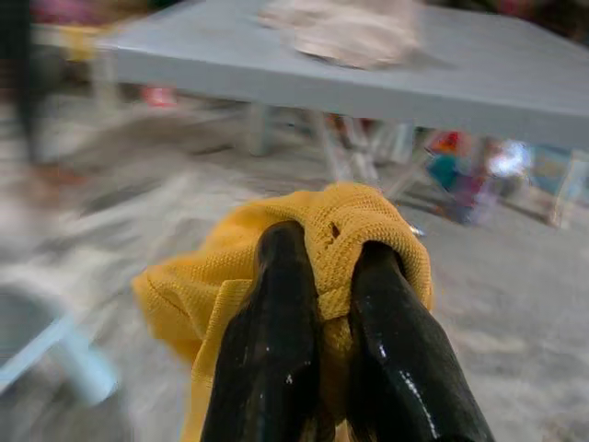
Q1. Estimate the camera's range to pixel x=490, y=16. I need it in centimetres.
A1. 83.4

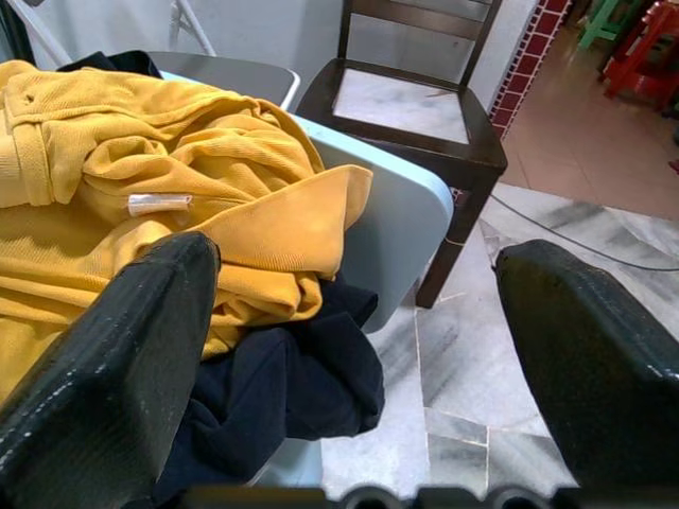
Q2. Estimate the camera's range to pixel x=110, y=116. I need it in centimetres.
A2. 22.7

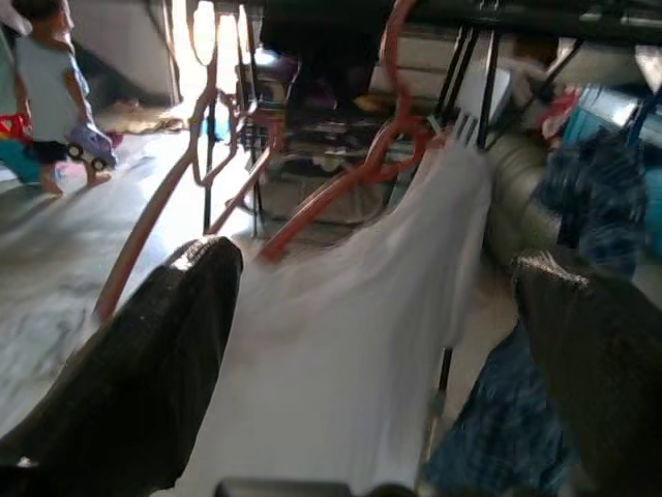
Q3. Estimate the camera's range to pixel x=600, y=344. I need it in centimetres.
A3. 6.9

